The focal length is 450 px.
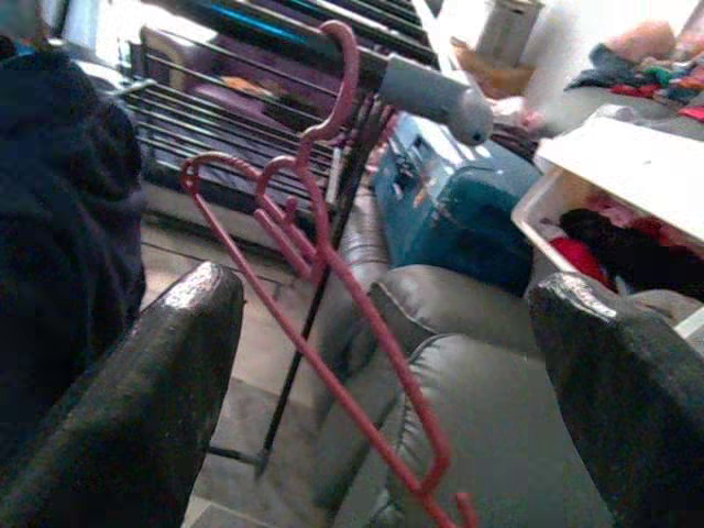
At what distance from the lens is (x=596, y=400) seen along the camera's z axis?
0.08 metres

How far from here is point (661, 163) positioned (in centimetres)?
53.1

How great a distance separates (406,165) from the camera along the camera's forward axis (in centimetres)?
99.3

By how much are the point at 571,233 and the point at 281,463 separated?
0.71 m

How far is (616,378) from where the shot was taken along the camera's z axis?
72 millimetres

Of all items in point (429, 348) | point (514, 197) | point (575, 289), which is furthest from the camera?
point (514, 197)

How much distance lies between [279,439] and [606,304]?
3.275ft

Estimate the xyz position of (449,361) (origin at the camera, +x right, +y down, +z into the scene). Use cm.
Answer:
(11.0, 11.6, 50.3)

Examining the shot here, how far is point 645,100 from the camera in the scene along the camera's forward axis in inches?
39.76

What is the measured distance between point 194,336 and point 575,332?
0.223ft

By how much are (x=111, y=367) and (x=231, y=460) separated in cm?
95.1

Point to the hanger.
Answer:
(323, 252)

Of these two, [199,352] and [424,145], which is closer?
[199,352]

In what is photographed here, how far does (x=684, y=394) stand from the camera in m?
0.06

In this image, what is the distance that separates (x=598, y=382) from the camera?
77 mm

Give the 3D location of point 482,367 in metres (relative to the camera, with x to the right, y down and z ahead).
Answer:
(0.142, 0.119, 0.485)

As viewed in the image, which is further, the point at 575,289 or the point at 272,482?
the point at 272,482

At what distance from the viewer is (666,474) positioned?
0.06 metres
